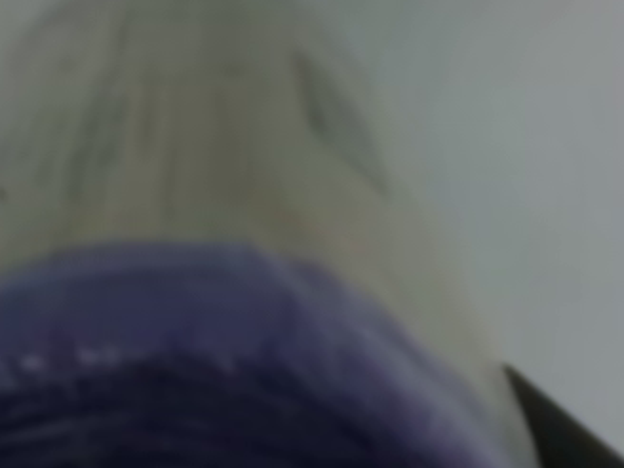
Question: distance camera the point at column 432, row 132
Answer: 32.3 centimetres.

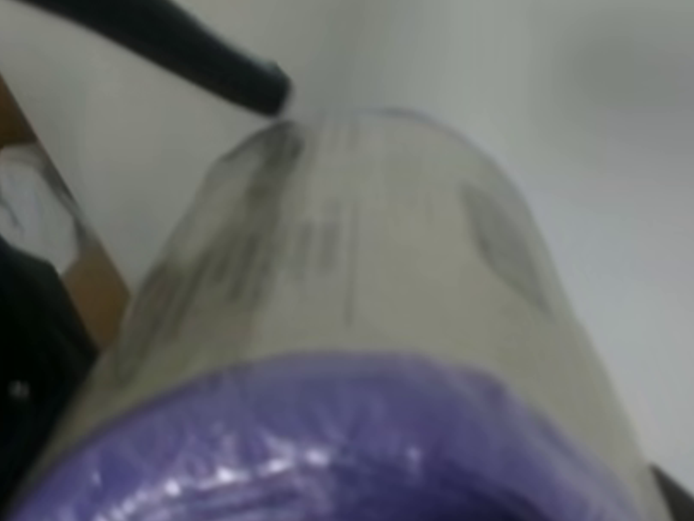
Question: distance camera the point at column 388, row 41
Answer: 35.8 centimetres.

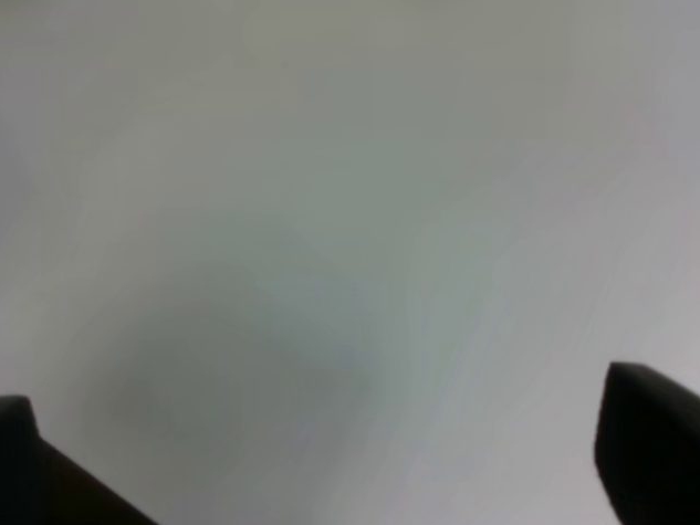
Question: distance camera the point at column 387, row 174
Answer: 44.0 centimetres.

